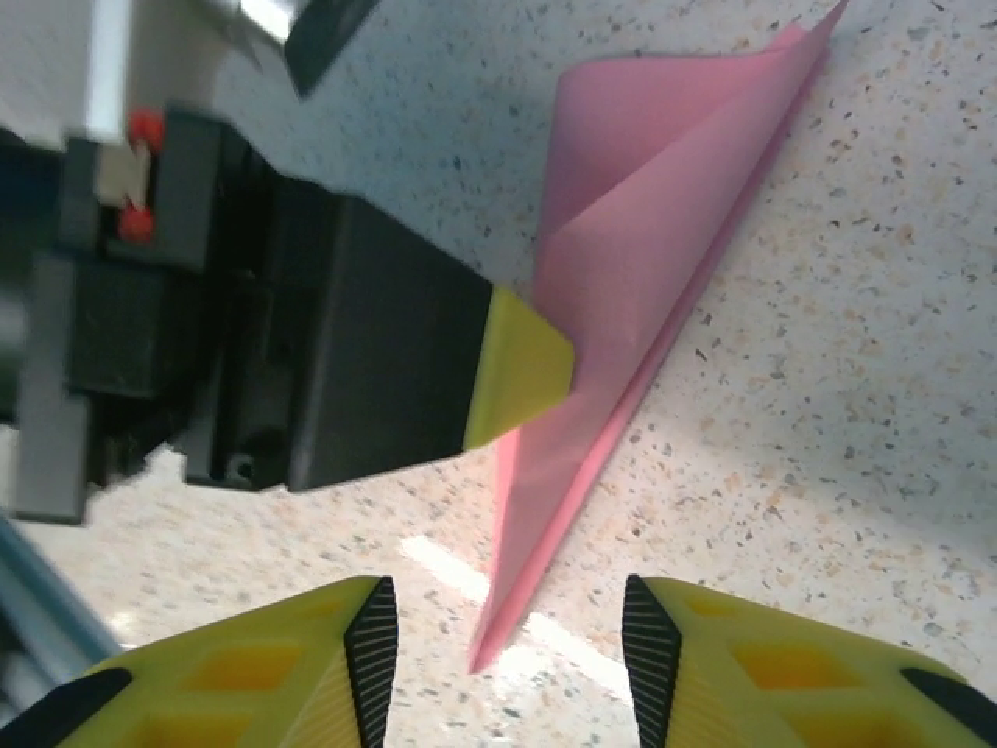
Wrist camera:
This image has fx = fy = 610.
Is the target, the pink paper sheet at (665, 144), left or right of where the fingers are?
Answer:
Right
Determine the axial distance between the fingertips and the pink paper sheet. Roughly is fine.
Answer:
Around 13 centimetres
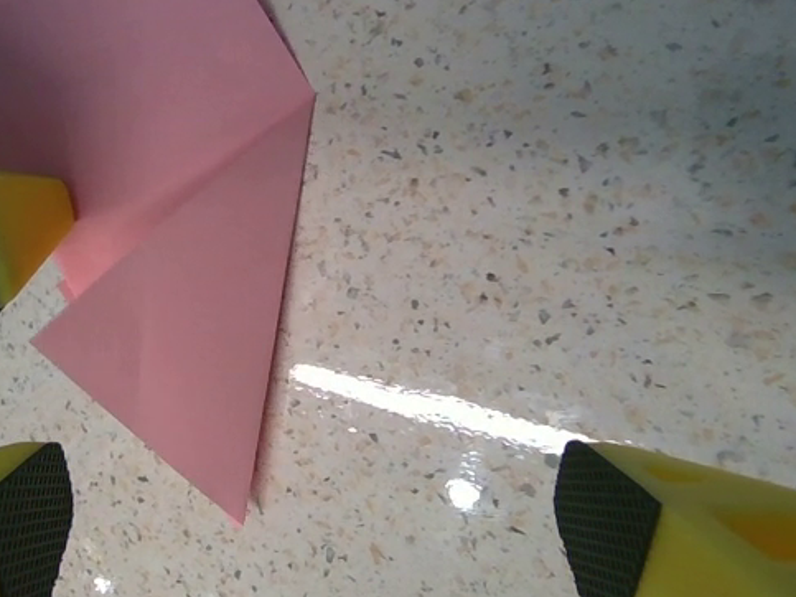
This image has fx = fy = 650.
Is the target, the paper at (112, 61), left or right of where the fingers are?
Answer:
Left
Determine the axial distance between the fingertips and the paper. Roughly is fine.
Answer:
Around 13 centimetres
